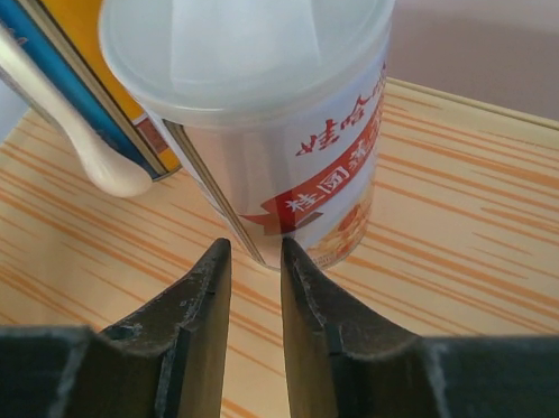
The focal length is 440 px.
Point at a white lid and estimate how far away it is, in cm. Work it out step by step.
Location: (229, 27)
Edges: (100, 28), (388, 28)
Apparent span = 388 - 100 = 288 px
Physical span ~ 6.2 cm
Distance = focal length * physical span / apparent span = 440 * 6.2 / 288 = 9.5 cm
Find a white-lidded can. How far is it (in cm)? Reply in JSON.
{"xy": [257, 74], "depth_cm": 8.7}
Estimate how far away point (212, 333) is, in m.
0.084
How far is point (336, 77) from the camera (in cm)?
8.8
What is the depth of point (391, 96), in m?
0.211
